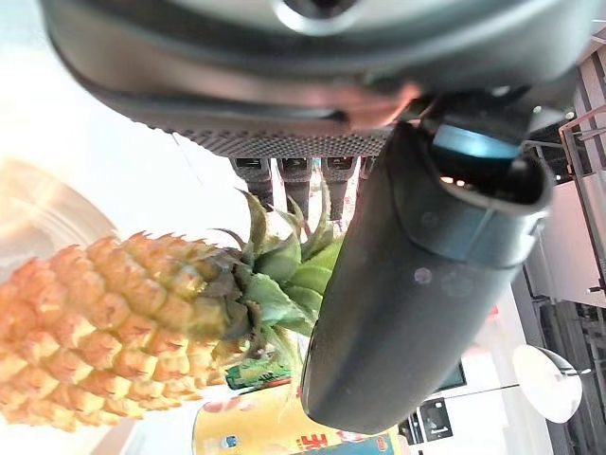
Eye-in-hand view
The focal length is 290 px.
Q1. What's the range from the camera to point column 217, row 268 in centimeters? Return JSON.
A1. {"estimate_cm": 12.5}

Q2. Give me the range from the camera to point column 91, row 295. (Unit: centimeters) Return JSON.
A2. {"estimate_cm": 11.4}

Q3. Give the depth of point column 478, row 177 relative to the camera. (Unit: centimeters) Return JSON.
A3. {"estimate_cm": 5.4}

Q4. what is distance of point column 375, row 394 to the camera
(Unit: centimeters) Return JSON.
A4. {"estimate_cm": 7.5}

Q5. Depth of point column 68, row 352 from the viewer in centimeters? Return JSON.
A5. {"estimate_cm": 10.8}

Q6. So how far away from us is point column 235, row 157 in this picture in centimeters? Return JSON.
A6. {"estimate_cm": 9.0}

